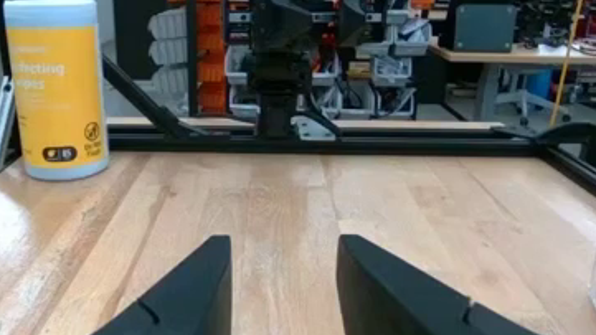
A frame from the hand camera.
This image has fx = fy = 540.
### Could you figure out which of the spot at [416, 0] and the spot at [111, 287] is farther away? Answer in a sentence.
It's the spot at [416, 0].

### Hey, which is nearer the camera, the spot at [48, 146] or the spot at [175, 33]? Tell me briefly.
Going with the spot at [48, 146].

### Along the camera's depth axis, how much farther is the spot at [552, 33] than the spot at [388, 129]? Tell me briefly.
Just about 168.7 centimetres.

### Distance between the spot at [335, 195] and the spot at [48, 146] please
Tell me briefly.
Somewhere around 34.6 centimetres.

